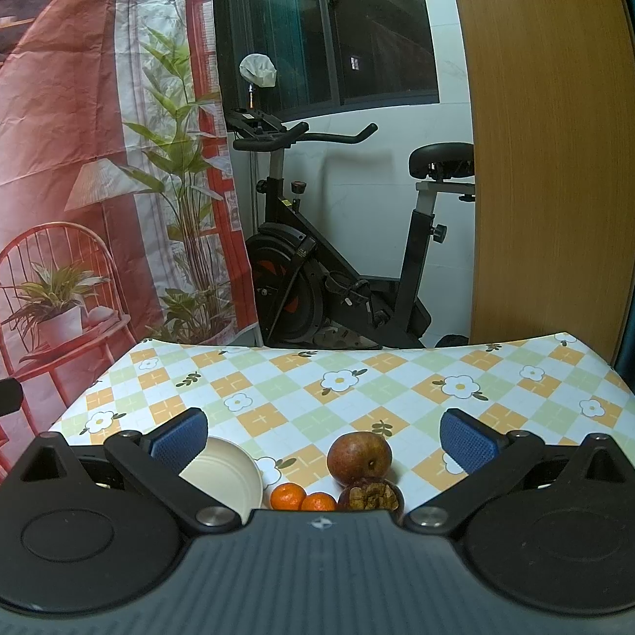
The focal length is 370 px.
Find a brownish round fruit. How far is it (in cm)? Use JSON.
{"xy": [358, 455], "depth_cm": 34.4}
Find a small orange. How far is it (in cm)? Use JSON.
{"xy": [287, 497], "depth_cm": 33.6}
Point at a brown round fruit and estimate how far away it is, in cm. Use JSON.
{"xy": [366, 495], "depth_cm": 29.3}
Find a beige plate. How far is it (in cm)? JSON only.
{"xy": [222, 470], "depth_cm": 39.6}
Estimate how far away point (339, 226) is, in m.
1.52
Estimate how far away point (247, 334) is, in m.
1.42
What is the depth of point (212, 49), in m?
0.98
